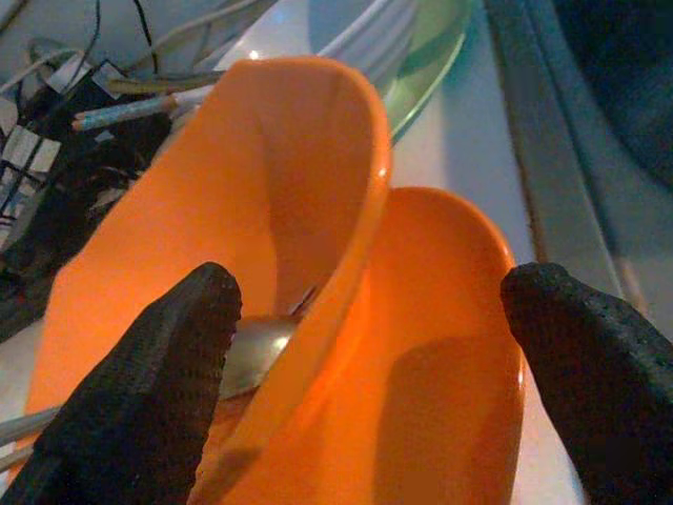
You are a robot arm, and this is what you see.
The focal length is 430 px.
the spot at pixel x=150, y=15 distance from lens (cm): 48.4
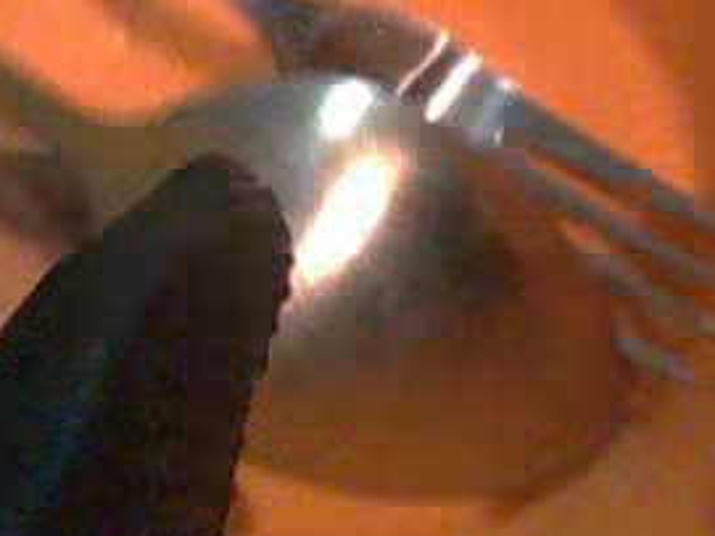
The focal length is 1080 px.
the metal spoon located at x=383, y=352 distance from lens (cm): 11.6
